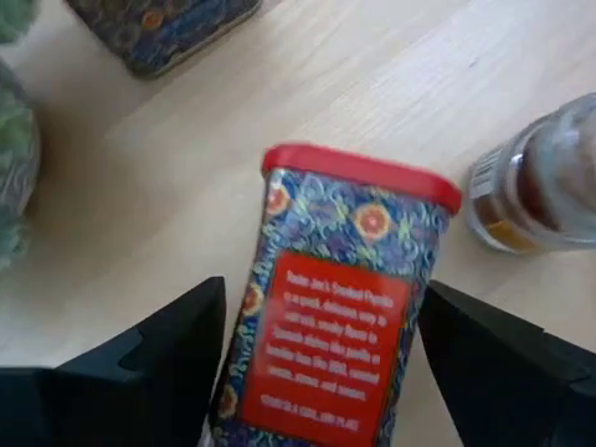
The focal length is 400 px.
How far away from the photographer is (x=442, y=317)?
0.299 feet

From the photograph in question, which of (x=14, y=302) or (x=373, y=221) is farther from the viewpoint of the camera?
(x=14, y=302)

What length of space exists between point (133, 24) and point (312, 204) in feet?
0.34

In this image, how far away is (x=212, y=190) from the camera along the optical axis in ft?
0.52

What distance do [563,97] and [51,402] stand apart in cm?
18.8

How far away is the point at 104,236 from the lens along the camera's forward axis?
0.16 m

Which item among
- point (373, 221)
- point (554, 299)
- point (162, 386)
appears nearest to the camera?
point (162, 386)

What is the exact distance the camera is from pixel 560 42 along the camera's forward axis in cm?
16.3

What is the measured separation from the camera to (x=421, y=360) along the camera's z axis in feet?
0.49

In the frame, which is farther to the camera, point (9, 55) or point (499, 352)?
point (9, 55)

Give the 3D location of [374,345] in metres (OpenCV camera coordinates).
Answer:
(0.015, 0.024, 0.079)

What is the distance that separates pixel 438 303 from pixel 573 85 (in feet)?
0.40

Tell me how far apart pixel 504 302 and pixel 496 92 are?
0.265 feet

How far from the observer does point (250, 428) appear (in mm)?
78

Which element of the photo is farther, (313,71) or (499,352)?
(313,71)

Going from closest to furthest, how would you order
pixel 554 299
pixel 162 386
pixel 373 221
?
pixel 162 386
pixel 373 221
pixel 554 299

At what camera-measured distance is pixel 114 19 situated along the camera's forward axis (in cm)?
12.8

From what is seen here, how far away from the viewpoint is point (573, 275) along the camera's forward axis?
153 millimetres

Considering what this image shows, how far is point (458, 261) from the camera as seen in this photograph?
0.15m

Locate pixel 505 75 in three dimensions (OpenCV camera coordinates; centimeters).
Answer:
(8.1, -5.8, 16.2)

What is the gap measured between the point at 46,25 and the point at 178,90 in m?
0.07

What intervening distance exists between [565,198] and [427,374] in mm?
79

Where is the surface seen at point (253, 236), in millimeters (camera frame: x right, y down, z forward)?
(-17, 5, 156)
